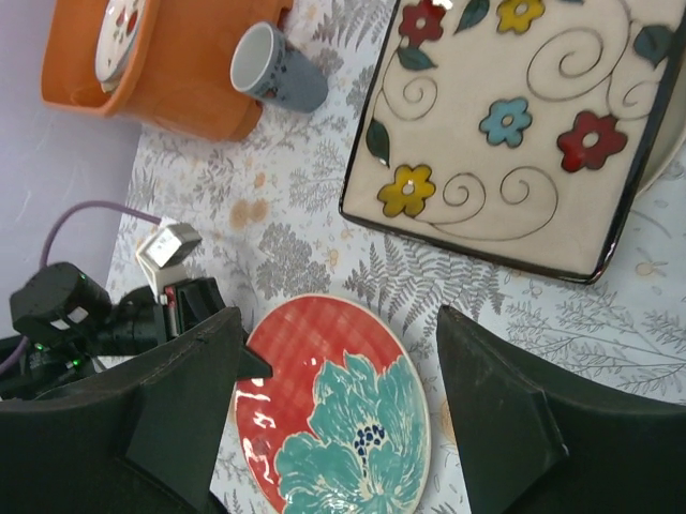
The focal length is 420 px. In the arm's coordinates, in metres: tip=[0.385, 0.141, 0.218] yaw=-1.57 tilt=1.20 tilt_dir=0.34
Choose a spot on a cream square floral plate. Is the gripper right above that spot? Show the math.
Cream square floral plate: pixel (512, 115)
Spot straight below the gripper: (524, 332)
Offset right in the image ≈ 0.017 m (as if seen from straight overhead; perspective puts the point's pixel left of the landing spot)
Offset up in the image ≈ 0.144 m
Image right, in the arm's axes = (cos(yaw), sin(yaw)) = (cos(-1.57), sin(-1.57)) = (0.001, -1.000)
Image up, in the arm's axes = (-sin(yaw), cos(yaw)) = (1.000, 0.001)
Move = offset right · image right + offset up · image up = 0.017 · (0.001, -1.000) + 0.144 · (1.000, 0.001) = (0.144, -0.017) m
Target = tip + move = (0.385, 0.141) + (0.144, -0.017) = (0.529, 0.124) m
Distance to move = √(0.144² + (-0.017)²) = 0.145 m
Lined up (within 0.02 m)? 0.145 ≥ 0.02, so no
